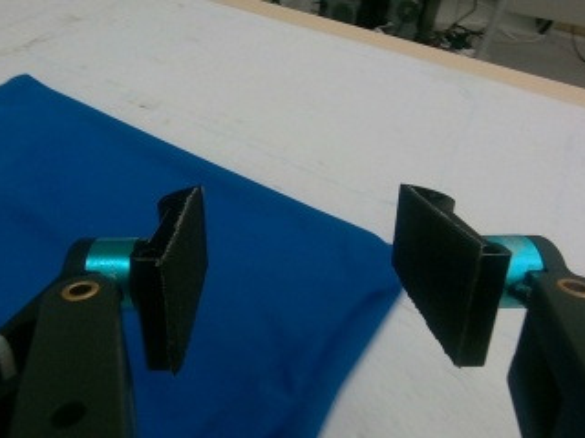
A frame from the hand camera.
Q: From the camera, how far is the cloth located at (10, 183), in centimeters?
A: Around 24.6 centimeters.
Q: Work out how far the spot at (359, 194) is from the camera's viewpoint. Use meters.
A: Roughly 0.262 meters.
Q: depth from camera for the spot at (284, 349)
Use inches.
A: 7.1 inches.
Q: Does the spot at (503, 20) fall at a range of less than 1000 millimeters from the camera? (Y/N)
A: N
